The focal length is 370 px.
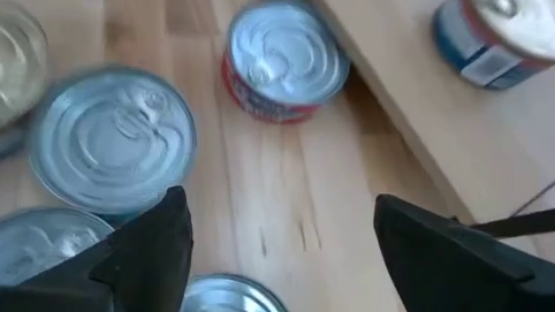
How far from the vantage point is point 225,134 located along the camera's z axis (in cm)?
25.0

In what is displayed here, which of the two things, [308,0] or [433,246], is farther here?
[308,0]

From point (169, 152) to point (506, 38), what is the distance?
207 millimetres

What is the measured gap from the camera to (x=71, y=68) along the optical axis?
234 millimetres

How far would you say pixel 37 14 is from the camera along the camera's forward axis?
24.0 centimetres

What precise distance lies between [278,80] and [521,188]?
0.17 metres

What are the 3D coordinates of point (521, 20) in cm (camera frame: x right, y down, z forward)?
(14.9, -8.4, 23.6)

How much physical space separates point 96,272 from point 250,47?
8.05 inches

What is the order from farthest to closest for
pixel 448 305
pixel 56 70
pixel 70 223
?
pixel 56 70 → pixel 70 223 → pixel 448 305

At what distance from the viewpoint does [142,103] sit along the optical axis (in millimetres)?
208

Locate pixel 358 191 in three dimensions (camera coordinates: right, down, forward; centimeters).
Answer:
(5.5, 2.4, 26.4)

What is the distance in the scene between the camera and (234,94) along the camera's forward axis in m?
0.26

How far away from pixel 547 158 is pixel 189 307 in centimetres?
25.0

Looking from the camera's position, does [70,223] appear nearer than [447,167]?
Yes

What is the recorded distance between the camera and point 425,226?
0.277 feet

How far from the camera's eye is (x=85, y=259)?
0.07m

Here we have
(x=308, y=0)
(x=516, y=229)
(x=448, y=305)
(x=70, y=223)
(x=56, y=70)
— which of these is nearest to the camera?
(x=448, y=305)

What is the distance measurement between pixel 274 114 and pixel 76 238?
141 millimetres

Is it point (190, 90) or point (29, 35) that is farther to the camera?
point (190, 90)

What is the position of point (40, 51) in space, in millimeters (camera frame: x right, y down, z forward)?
(-126, -56, 189)

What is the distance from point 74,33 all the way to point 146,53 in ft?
0.16

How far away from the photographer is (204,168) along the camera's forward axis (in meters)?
0.24

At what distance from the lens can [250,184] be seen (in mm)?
242
